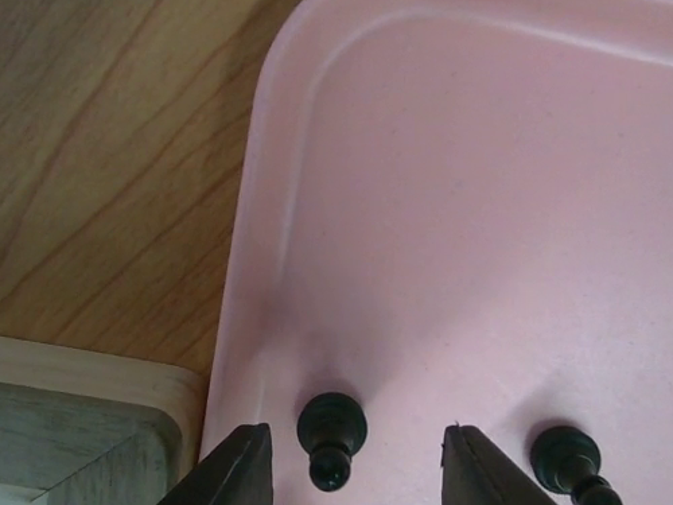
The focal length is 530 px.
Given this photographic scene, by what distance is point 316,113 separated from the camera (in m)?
0.109

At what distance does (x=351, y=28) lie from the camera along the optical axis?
0.339 feet

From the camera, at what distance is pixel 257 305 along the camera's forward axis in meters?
0.112

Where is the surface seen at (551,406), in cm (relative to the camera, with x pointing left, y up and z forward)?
(-5.0, -3.6, 11.9)

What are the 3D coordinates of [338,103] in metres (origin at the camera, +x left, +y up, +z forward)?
(-0.001, 0.031, 0.110)

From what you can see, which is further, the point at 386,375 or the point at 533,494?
the point at 386,375

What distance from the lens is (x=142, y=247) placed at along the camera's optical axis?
0.389 ft

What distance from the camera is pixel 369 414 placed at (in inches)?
4.72

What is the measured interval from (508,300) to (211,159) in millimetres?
72

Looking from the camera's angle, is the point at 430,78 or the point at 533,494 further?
the point at 430,78

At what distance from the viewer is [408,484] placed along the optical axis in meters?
0.122

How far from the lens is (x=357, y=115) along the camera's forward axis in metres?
0.111

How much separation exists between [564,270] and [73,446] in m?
0.107

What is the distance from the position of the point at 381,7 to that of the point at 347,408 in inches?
3.30

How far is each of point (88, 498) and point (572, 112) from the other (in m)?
0.125

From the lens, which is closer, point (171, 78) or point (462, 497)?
point (462, 497)

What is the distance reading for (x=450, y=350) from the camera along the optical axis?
0.387 feet

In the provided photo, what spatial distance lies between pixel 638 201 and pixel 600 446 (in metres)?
0.058

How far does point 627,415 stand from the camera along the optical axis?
11.9cm

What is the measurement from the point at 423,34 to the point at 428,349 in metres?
0.067

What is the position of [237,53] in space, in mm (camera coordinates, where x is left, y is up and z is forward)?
(21, 42, 113)
